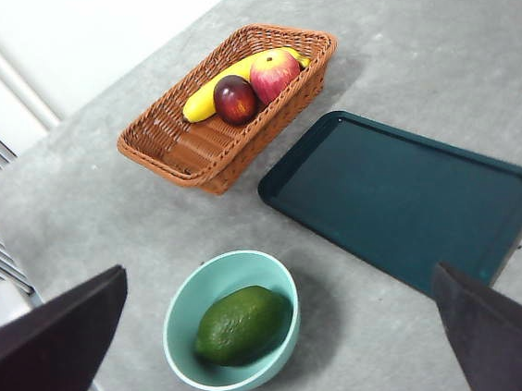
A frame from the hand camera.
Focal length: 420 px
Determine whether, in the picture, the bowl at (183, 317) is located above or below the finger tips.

below

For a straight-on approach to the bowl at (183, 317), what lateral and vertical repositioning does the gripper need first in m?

left: 0.087 / down: 0.183

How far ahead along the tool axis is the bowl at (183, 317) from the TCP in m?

0.202

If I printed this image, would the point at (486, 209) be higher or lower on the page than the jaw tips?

higher

